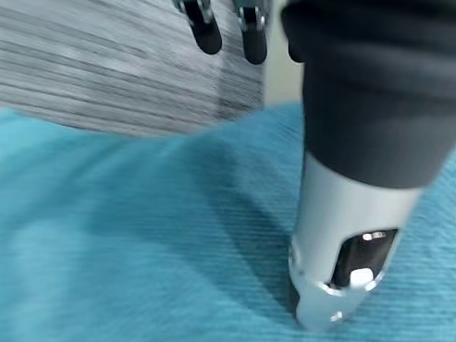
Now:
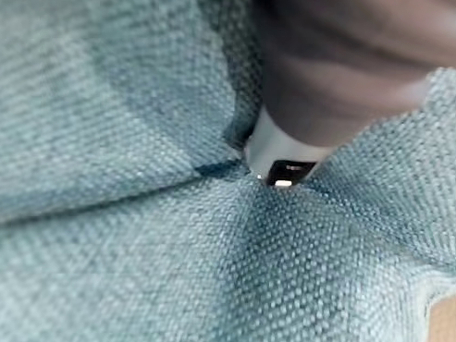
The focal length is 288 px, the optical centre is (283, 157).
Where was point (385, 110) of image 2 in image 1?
moved
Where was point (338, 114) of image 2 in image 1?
moved
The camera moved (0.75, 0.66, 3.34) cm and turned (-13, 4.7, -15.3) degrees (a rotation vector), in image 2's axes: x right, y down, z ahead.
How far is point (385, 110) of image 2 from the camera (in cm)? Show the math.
Same point in image 1: it moved, so can't triangulate
Depth: about 6.8 cm
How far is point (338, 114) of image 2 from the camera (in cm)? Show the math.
Same point in image 1: it moved, so can't triangulate
Depth: about 7.0 cm
